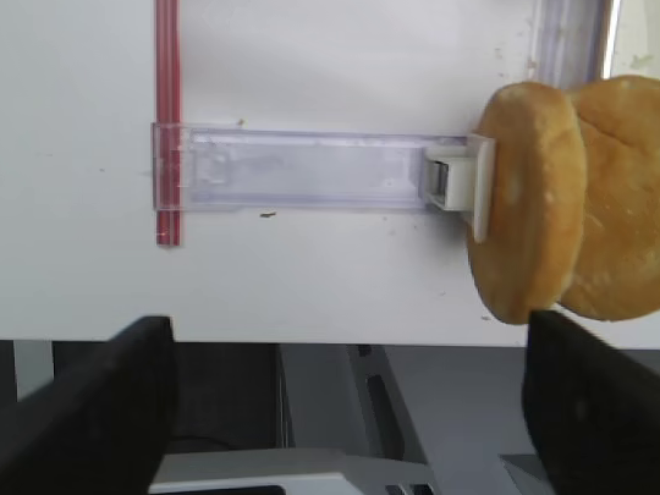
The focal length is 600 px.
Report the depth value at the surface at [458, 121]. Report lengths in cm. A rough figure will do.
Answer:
Roughly 27 cm.
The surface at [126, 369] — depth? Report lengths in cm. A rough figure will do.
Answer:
Roughly 10 cm.
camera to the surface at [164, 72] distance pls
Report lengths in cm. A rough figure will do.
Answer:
Roughly 26 cm.
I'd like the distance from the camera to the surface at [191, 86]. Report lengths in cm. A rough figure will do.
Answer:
Roughly 26 cm.
